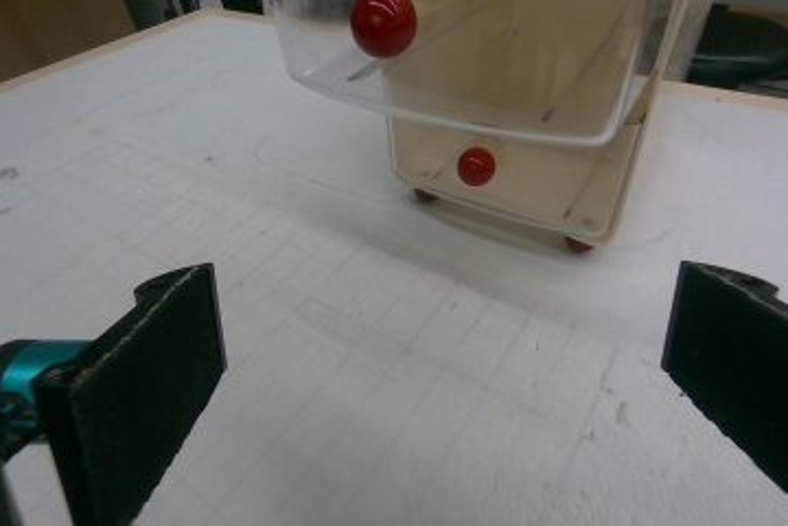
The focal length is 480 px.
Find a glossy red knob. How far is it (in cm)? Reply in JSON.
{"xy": [386, 27], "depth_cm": 12.1}
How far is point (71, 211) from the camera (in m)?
0.309
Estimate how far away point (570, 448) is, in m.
0.172
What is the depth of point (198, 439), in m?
0.185
